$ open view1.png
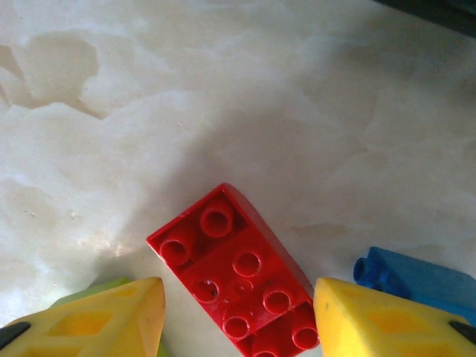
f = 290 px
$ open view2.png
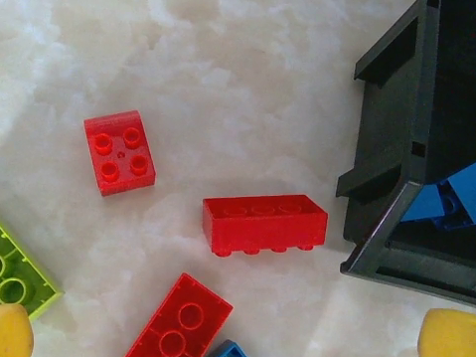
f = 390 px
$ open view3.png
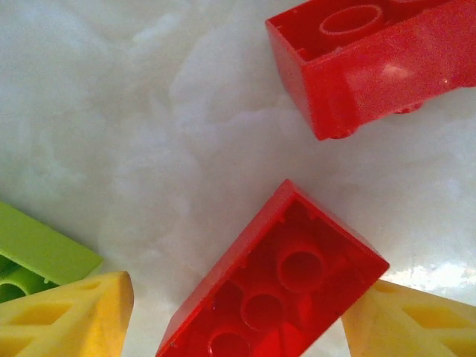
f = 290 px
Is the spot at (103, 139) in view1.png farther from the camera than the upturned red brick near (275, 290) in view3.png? yes
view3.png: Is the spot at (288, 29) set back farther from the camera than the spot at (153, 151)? no
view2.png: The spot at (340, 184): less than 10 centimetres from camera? no
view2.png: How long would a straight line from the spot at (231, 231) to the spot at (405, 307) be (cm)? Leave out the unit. 13.0
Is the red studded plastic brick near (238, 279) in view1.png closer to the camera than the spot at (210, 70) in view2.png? yes
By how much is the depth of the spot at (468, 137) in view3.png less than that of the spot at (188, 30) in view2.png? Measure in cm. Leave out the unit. 18.1
